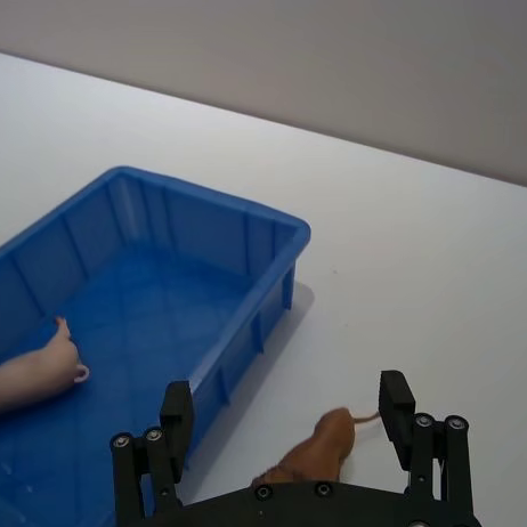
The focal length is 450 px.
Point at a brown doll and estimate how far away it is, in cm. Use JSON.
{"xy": [323, 448], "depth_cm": 22.4}
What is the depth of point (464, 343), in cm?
33.0
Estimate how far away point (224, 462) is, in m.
0.267
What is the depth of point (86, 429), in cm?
27.7
